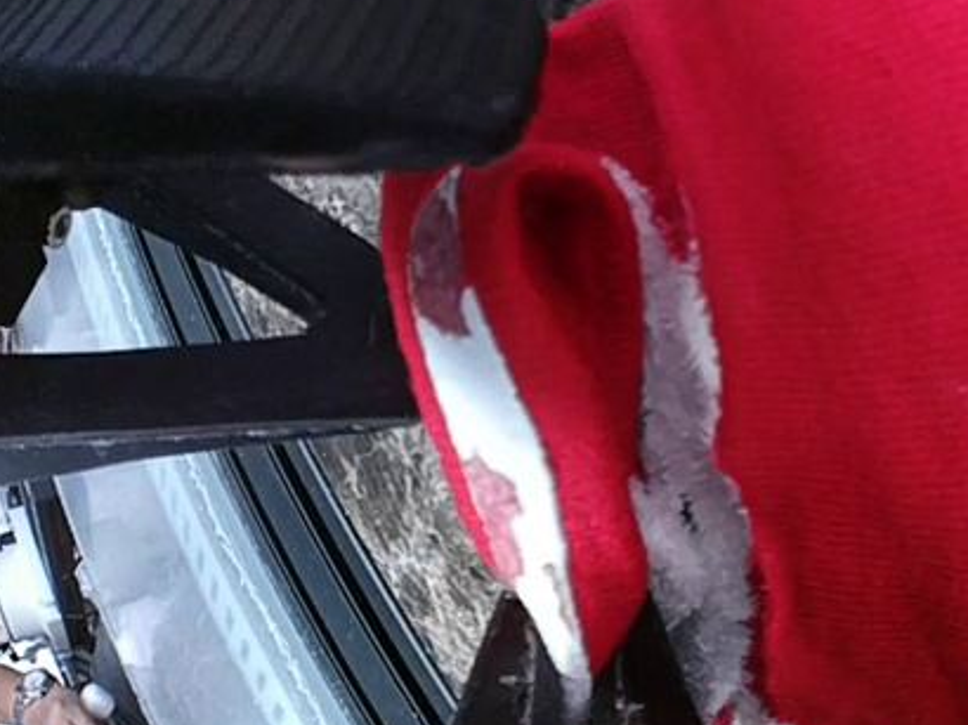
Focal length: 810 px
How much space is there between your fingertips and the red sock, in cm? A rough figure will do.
5 centimeters
